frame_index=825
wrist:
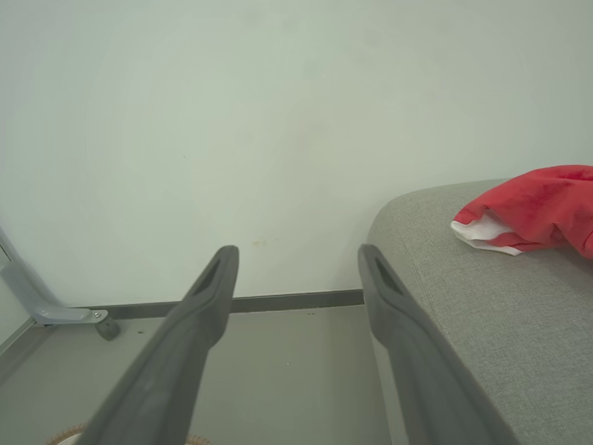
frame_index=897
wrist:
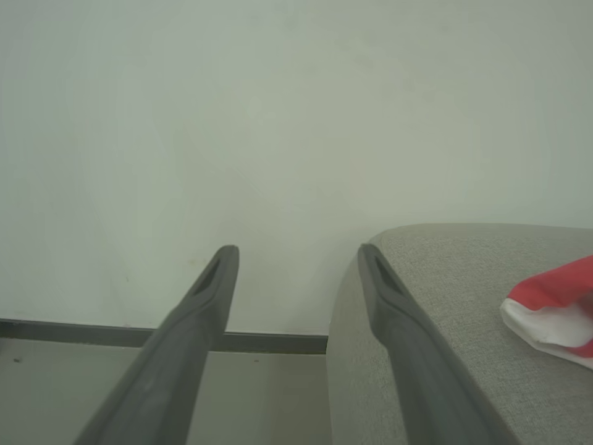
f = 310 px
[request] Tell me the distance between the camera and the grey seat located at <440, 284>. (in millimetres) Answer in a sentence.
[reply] The camera is 263 mm from the grey seat located at <440, 284>.
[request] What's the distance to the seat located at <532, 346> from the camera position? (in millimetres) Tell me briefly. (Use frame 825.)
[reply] Somewhere near 221 mm.
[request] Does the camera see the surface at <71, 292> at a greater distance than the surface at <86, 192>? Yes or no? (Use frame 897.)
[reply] Yes
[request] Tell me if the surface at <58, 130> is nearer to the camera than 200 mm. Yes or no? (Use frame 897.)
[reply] No
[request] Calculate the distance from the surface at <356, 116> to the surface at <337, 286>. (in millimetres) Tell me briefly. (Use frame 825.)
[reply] About 393 mm, straight-line.
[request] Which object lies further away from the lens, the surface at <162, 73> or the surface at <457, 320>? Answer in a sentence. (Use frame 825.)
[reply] The surface at <162, 73> is more distant.
